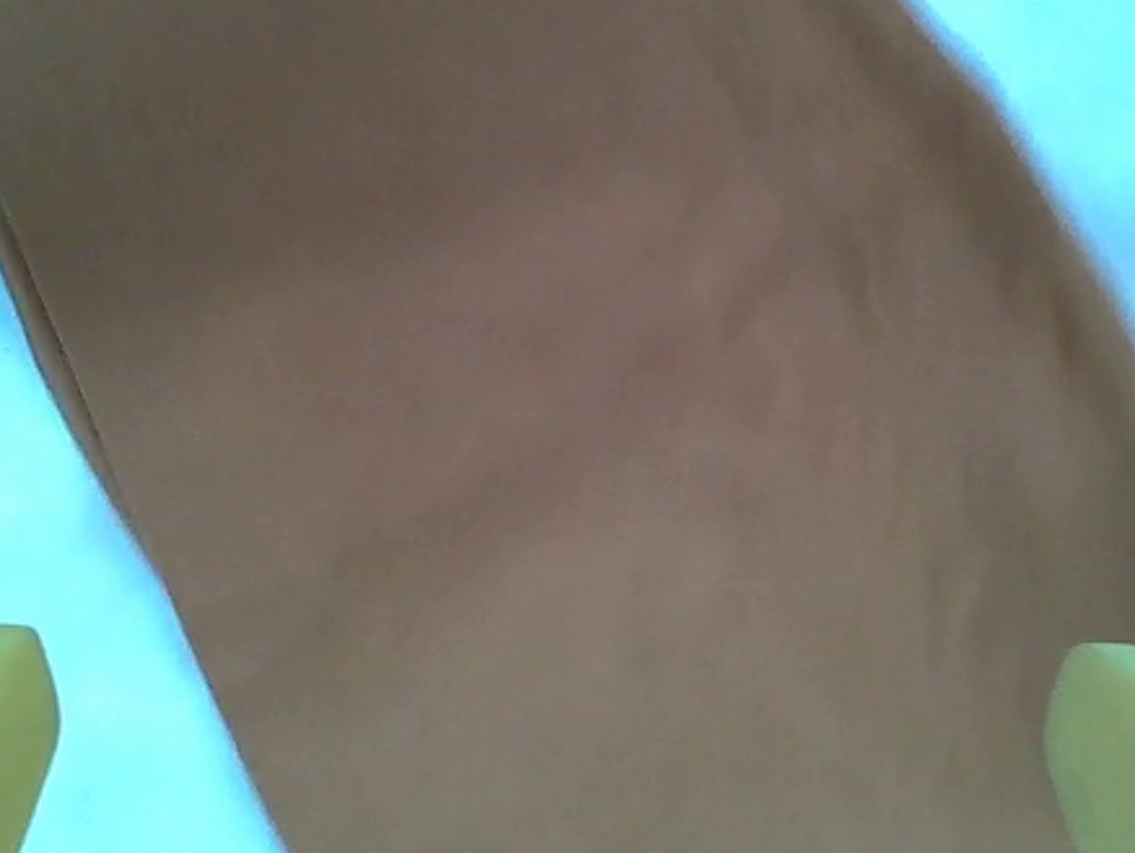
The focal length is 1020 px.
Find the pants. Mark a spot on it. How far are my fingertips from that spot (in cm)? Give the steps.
Where the fingertips would meet: at (556, 686), depth: about 9.4 cm
Pants: at (514, 333), depth: about 29.0 cm
Ahead = object depth - fingertip depth = 29.0 - 9.4 = 19.6 cm
Right of the fingertips: about -1.0 cm
Down from the fingertips: about -2.9 cm
Total distance = sqrt(ahead^2 + right^2 + down^2) = sqrt(19.6^2 + (-1.0)^2 + (-2.9)^2) = 19.8 cm
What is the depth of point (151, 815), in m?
0.250
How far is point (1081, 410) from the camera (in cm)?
31.0
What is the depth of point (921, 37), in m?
0.331
